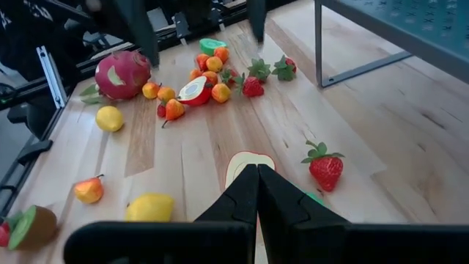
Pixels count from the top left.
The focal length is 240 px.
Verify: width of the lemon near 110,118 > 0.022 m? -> yep
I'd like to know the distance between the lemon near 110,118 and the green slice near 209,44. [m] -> 0.253 m
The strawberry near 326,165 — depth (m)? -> 0.233 m
